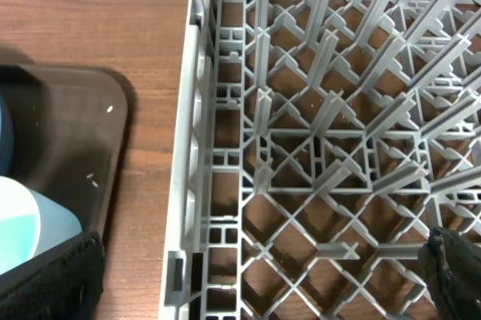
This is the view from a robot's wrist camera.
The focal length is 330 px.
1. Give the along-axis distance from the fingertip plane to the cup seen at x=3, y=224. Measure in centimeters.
roughly 11.3 cm
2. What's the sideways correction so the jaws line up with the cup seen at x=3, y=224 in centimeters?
18.4 cm to the left
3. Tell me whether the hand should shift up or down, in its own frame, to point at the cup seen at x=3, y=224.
down
